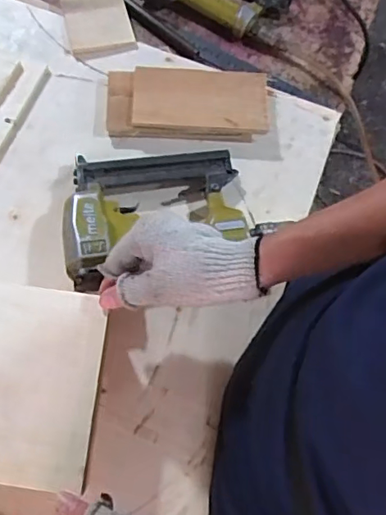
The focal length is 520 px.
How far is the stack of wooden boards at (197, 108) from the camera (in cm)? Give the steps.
Endpoints: (106, 101), (268, 106)
True size ~ 21.5 cm
Size in pixels = sqrt((268 - 106)**2 + (106 - 101)**2) = 162 px
Distance = focal length * true size / size in pixels = 520 * 21.5 / 162 = 69.0 cm
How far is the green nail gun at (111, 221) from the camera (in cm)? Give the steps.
Endpoints: (80, 291), (287, 221)
True size ~ 25.6 cm
Size in pixels = sqrt((287 - 80)**2 + (291 - 221)**2) = 219 px
Distance = focal length * true size / size in pixels = 520 * 25.6 / 219 = 60.8 cm
